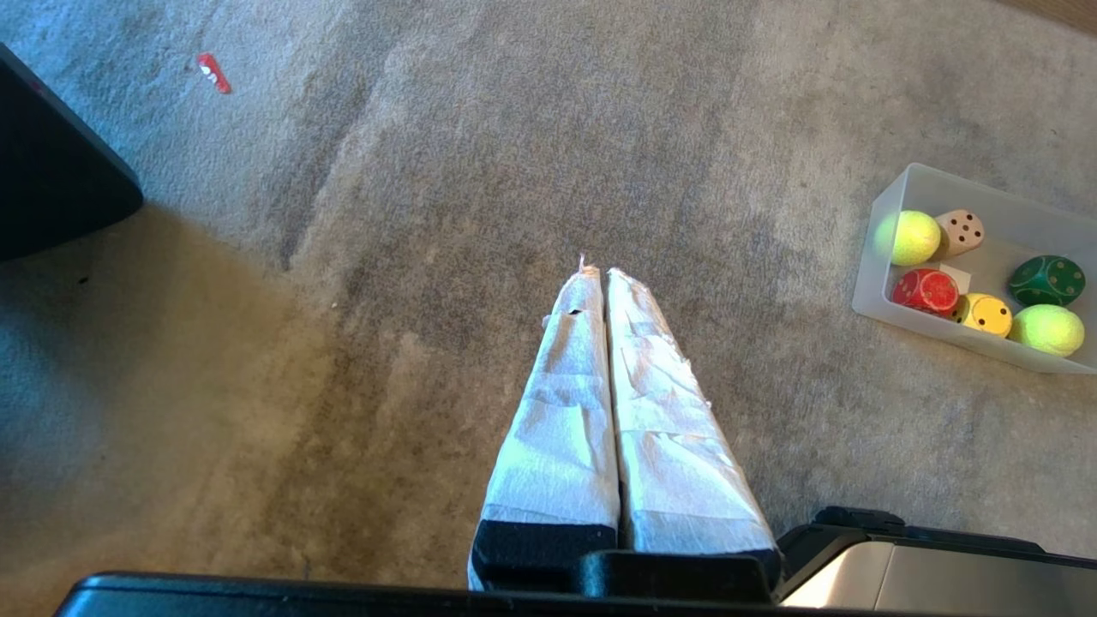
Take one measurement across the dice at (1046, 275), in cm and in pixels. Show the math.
True span ≈ 5.7 cm
Edge pixels: (1046, 255), (1046, 303)
Span in pixels = 303 − 255 = 48 px
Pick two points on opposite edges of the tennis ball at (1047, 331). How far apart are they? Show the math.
True span ≈ 5.5 cm
Edge pixels: (1042, 350), (1055, 305)
Span in pixels = √((1055 − 1042)² + (350 − 305)²) = 47 px
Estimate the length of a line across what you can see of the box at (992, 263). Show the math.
True span ≈ 19.3 cm
Edge pixels: (965, 348), (1014, 196)
Span in pixels = √((1014 − 965)² + (348 − 196)²) = 160 px
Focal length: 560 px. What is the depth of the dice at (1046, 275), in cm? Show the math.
Distance = focal length × true span / span in pixels = 560 × 5.7 / 48 = 66.5 cm
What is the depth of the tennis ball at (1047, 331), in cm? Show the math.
Distance = focal length × true span / span in pixels = 560 × 5.5 / 47 = 65.5 cm
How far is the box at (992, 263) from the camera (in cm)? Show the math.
Distance = focal length × true span / span in pixels = 560 × 19.3 / 160 = 67.5 cm
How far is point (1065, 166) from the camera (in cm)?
73.5
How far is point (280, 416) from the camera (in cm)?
62.3
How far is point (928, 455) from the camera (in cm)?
64.7
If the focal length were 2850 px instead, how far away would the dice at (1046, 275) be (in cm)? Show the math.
Distance = focal length × true span / span in pixels = 2850 × 5.7 / 48 = 338.4 cm
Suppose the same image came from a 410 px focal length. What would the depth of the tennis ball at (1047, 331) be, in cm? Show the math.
Distance = focal length × true span / span in pixels = 410 × 5.5 / 47 = 48.0 cm
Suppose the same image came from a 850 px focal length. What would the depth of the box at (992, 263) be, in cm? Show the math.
Distance = focal length × true span / span in pixels = 850 × 19.3 / 160 = 102.5 cm
